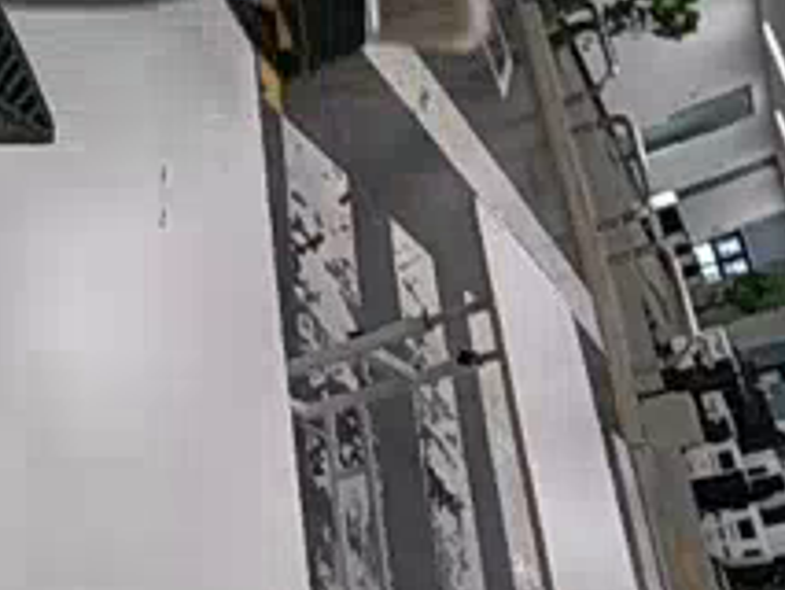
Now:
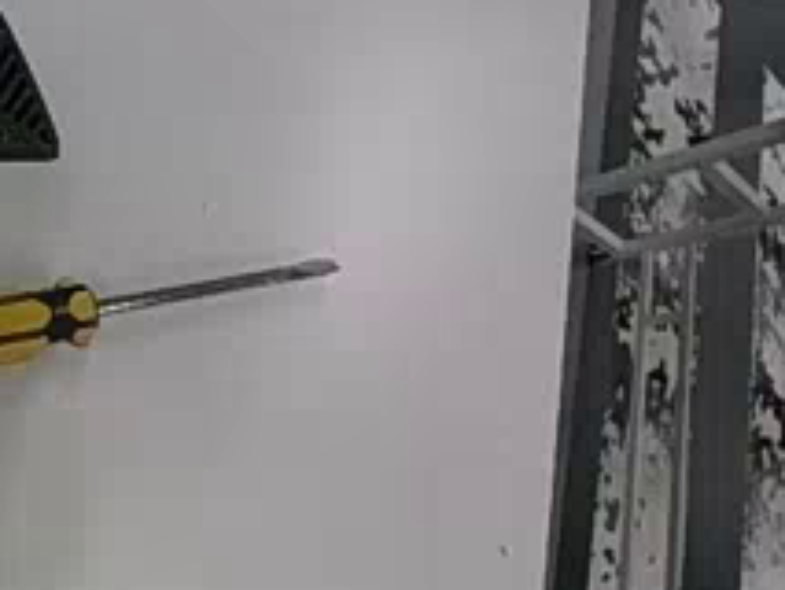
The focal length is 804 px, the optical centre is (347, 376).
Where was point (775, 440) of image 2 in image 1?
[452, 531]
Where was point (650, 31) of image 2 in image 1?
[295, 207]
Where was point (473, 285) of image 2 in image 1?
out of view
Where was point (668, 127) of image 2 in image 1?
[324, 286]
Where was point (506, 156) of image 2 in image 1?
[264, 587]
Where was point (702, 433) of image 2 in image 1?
[396, 545]
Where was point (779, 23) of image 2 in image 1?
[392, 177]
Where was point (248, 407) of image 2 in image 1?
out of view
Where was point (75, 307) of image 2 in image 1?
out of view
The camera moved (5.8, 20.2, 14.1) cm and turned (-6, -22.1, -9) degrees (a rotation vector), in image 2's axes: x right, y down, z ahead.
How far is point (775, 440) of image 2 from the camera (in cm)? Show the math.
Same point in image 1: (452, 531)
Lens distortion: small
With the camera's turn undone = (452, 531) rotated by (6, 22.1, 9) degrees = (773, 501)
Parallax in y = 501 - 440 = 61 px
Pixels from centre = 501 - 376 = 125 px
Depth = (focal length * move down - pixels from centre * move ahead) / parallax = (804 * 20.2 - 125 * 14.1) / 61 = (16240.8 - 1762.5) / 61 = 14478.3 / 61 = 237.3 cm
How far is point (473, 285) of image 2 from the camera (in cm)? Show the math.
Same point in image 1: out of view, so can't triangulate
Depth ≈ 37.6 cm
